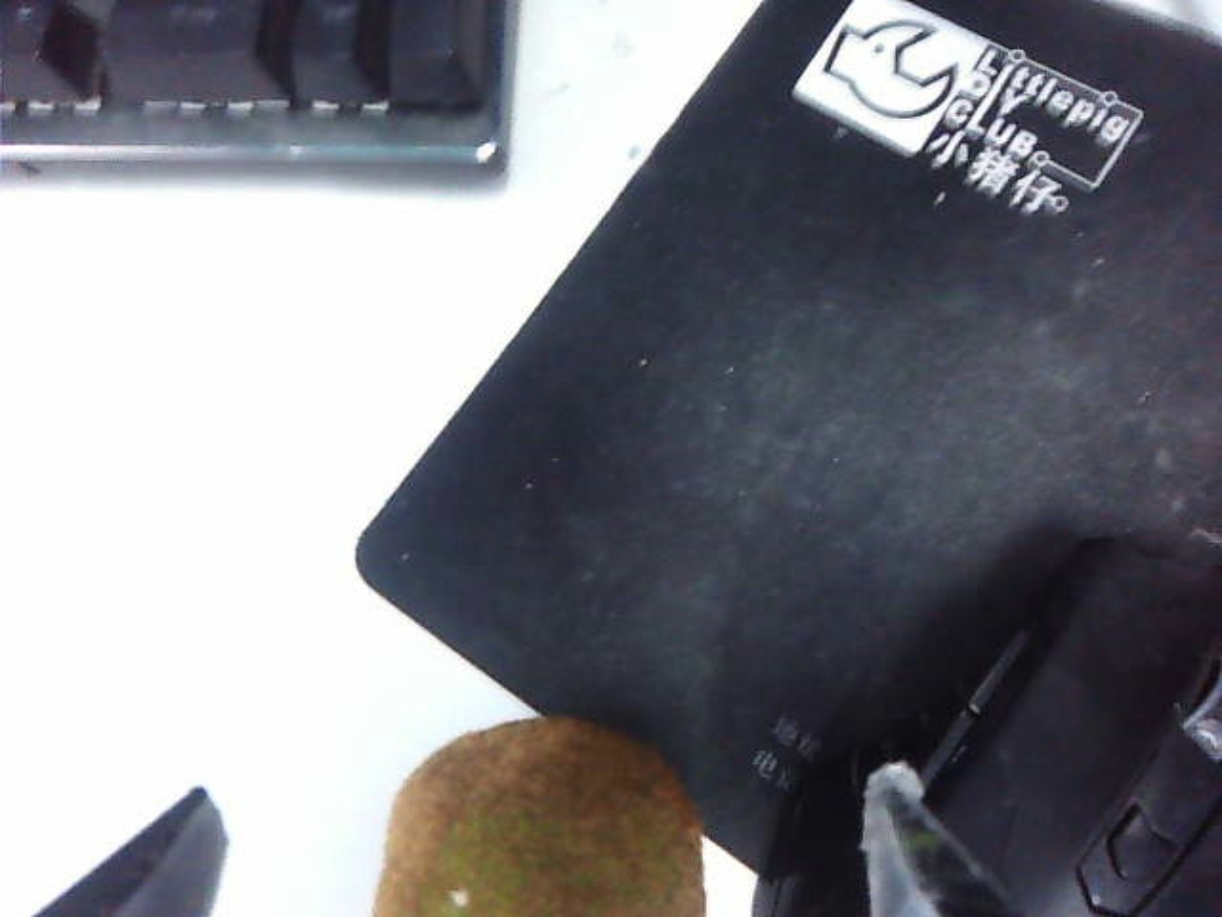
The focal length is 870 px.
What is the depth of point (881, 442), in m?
0.193
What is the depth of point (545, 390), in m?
0.199
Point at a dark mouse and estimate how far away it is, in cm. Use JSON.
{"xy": [1091, 765], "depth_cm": 14.5}
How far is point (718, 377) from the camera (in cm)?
19.8
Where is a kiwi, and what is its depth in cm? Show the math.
Pixel: (539, 820)
Opposite edges: (390, 817), (697, 817)
Apparent size = 697 - 390 = 307 px
Actual size ≈ 5.2 cm
Distance from the camera = focal length × actual size / apparent size = 870 × 5.2 / 307 = 14.7 cm
